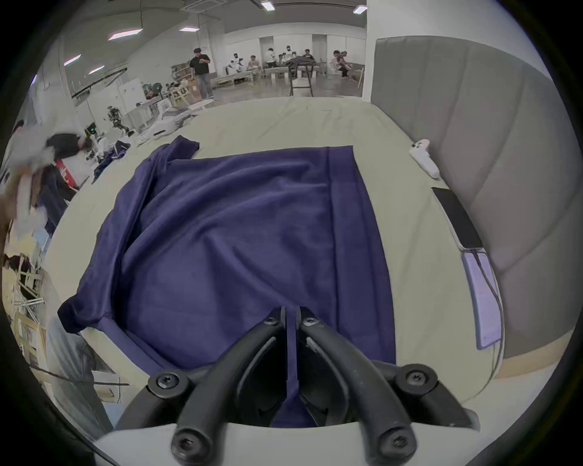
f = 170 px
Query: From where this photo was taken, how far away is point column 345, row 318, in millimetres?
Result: About 165 millimetres.
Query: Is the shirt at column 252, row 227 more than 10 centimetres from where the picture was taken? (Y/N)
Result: Y.
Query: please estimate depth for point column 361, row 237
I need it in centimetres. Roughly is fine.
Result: I'd estimate 22 centimetres.
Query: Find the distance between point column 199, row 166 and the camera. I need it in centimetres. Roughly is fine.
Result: About 31 centimetres.
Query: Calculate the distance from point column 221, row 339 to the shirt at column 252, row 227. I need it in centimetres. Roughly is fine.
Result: Close to 15 centimetres.
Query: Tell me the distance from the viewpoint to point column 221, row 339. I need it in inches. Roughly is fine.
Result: 6 inches, roughly.
